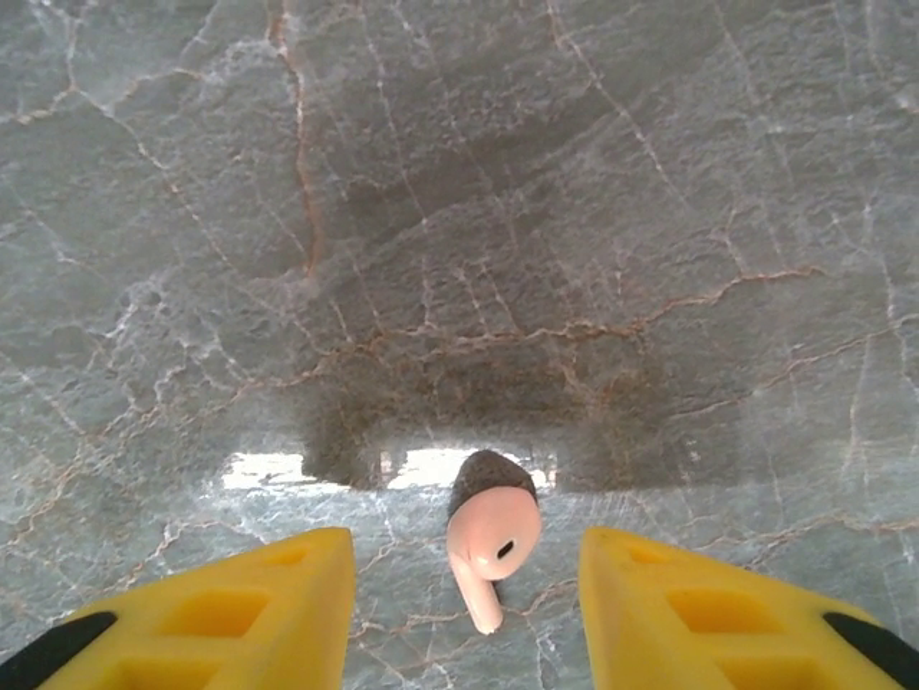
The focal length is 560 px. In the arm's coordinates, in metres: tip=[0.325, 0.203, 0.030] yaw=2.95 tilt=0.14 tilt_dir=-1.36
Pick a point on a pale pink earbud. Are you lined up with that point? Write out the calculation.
Pale pink earbud: at (493, 531)
Going straight down, the gripper lands at: (469, 521)
Error right in the image ≈ 0.003 m
Error up in the image ≈ -0.001 m
Image right, in the arm's axes = (cos(yaw), sin(yaw)) = (cos(2.95), sin(2.95)) = (-0.982, 0.190)
Image up, in the arm's axes = (-sin(yaw), cos(yaw)) = (-0.190, -0.982)
Move = error right × image right + error up × image up = 0.003 × (-0.982, 0.190) + (-0.001) × (-0.190, -0.982) = (-0.003, 0.002) m
Target = tip + move = (0.325, 0.203) + (-0.003, 0.002) = (0.322, 0.205) m
Length of the move = √((-0.003)² + 0.002²) = 0.004 m
Lined up (within 0.02 m)? 0.004 < 0.02, so yes
